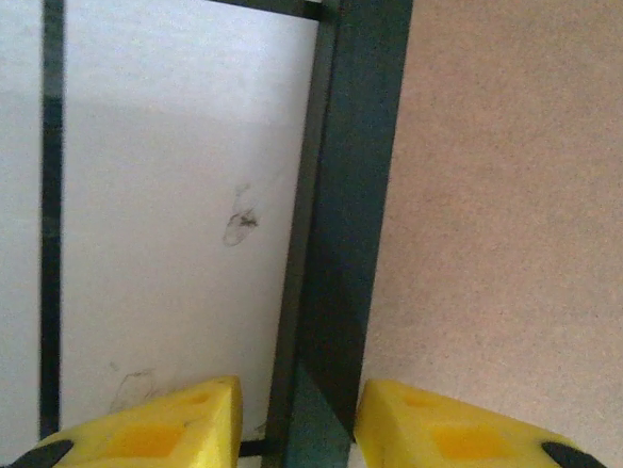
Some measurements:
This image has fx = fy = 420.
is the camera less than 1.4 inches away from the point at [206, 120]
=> No.
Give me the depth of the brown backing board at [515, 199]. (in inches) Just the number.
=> 4.3
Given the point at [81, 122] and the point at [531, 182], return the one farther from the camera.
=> point at [531, 182]
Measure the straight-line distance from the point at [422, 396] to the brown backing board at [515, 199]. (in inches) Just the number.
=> 2.3
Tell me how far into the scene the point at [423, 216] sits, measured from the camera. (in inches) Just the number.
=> 4.0
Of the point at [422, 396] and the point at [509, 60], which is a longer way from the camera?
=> point at [509, 60]
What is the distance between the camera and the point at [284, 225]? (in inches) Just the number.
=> 3.6
